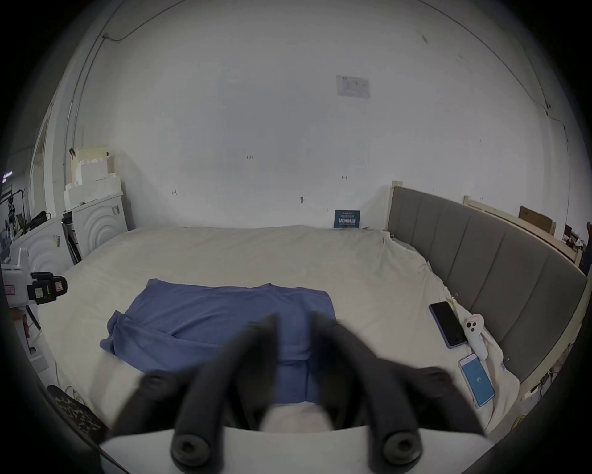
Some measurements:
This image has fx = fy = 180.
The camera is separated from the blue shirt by 35.0 cm.
